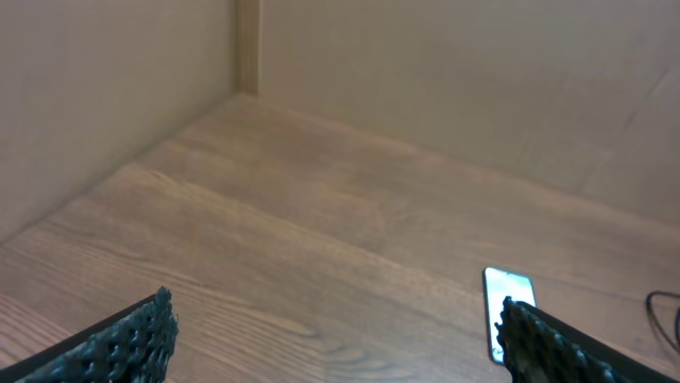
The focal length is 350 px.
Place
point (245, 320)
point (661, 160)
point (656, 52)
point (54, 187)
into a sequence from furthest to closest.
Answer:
point (661, 160) > point (656, 52) > point (54, 187) > point (245, 320)

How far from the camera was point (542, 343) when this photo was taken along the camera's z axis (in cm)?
7.7

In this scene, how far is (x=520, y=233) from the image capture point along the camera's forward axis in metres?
0.651

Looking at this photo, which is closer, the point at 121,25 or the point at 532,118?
the point at 121,25

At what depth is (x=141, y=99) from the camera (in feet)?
2.136

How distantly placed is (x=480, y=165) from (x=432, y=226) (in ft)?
0.885

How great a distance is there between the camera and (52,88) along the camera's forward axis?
494 millimetres

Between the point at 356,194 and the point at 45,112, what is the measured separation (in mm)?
506

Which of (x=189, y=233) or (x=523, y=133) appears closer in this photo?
(x=189, y=233)

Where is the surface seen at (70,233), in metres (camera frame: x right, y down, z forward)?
(-0.408, 0.062, 0.515)

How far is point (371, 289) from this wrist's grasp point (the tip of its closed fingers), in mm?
433

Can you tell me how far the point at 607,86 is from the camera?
0.644 meters

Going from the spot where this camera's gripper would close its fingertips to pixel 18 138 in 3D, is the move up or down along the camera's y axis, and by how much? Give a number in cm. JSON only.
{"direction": "up", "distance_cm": 10.7}

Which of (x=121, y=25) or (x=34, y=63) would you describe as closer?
(x=34, y=63)

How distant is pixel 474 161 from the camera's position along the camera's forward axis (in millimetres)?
815

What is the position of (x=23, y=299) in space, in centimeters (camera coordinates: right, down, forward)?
(-39.9, 13.5, 43.0)

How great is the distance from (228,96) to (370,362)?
741 millimetres

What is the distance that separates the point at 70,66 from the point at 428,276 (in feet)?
2.065

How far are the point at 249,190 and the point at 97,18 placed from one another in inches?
13.92

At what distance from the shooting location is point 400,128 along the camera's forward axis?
0.831m

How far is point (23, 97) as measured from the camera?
462mm

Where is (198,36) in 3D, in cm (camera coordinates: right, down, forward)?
(-31.2, -34.0, 74.9)

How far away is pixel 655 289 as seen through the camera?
589mm

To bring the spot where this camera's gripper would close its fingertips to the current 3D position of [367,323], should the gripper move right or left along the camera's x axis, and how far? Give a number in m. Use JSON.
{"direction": "right", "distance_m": 0.036}

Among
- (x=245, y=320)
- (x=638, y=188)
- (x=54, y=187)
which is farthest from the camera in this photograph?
(x=638, y=188)

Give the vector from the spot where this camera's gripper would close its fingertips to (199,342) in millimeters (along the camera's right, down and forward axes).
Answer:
(-173, 150, 325)

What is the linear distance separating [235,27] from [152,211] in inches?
20.12
